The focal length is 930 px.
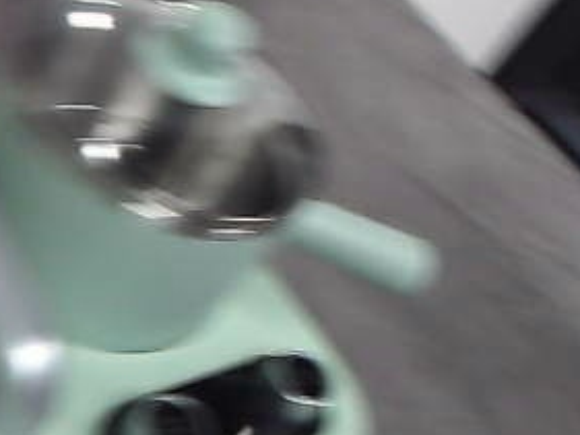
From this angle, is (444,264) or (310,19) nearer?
(444,264)

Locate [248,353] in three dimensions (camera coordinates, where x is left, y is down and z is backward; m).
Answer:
(0.021, 0.068, -0.467)

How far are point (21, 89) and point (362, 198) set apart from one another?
0.41 meters

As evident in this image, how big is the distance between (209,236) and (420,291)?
343 mm

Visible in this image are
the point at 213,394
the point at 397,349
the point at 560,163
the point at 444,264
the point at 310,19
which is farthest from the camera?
the point at 560,163

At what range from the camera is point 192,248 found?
380 millimetres

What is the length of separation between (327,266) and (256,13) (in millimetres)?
317

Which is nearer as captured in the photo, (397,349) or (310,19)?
(397,349)

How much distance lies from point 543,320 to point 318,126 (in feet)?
0.79

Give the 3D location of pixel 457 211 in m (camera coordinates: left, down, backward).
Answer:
(-0.143, -0.005, -0.812)

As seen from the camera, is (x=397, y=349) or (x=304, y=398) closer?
(x=304, y=398)

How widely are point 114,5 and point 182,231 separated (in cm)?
14.6

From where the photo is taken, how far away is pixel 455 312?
2.298 feet

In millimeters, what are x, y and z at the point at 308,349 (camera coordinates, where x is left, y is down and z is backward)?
(-10, 70, -496)

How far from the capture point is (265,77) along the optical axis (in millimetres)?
482

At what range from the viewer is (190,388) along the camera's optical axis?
1.396 ft

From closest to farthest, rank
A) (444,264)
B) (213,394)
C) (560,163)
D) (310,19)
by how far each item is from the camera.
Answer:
(213,394) < (444,264) < (310,19) < (560,163)

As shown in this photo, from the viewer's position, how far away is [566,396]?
700 mm

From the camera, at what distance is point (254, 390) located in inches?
17.40

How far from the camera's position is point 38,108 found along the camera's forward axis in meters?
0.36

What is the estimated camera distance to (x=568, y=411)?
2.251ft

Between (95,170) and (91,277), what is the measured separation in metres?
0.05

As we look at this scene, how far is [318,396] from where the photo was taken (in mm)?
448
